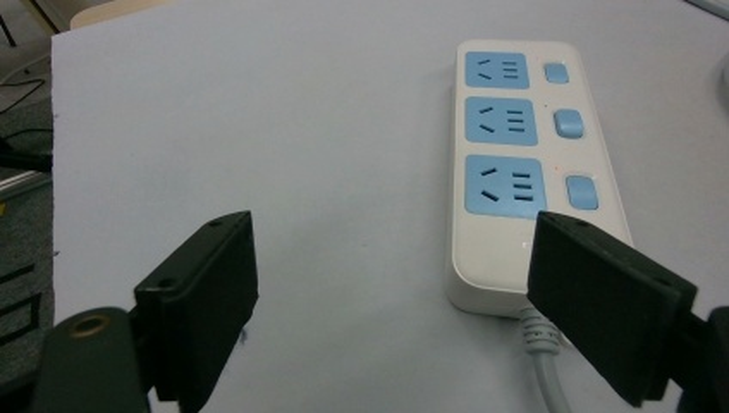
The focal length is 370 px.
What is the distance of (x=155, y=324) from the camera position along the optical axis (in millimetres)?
64

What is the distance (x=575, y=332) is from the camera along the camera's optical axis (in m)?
0.083

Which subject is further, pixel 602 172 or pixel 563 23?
pixel 563 23

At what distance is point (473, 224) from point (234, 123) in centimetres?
16.8

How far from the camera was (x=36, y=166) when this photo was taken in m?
1.280

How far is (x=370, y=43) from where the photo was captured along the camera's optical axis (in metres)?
0.284

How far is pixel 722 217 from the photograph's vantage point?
18.0 cm

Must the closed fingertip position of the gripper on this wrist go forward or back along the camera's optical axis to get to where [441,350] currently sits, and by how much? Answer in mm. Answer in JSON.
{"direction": "forward", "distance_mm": 41}

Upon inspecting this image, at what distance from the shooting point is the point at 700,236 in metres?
0.175

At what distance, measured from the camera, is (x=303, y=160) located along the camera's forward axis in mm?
220

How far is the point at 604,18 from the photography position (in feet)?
0.940

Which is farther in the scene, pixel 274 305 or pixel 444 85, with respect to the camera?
pixel 444 85

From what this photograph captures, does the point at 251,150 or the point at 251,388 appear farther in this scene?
the point at 251,150

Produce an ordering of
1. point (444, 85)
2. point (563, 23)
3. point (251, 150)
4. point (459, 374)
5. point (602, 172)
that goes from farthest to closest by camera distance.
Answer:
point (563, 23) → point (444, 85) → point (251, 150) → point (602, 172) → point (459, 374)

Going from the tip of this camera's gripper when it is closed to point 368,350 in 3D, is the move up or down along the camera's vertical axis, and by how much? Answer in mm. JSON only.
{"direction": "down", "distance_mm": 54}

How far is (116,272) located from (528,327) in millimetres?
191

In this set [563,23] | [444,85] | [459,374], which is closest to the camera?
[459,374]

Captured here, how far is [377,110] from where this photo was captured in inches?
9.46

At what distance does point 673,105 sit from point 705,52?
69 millimetres

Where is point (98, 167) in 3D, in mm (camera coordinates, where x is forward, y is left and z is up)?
(227, 162, 23)

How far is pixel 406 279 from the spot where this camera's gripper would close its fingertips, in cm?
6.7

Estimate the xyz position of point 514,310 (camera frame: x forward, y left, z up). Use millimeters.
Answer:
(148, -61, -42)

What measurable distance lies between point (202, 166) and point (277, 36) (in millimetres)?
139

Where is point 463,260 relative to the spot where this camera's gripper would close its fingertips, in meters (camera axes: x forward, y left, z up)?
(0.036, -0.029, -0.015)

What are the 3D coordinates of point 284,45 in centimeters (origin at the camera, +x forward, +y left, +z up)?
(29.1, 6.1, 12.6)

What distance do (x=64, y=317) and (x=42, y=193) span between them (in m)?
1.447
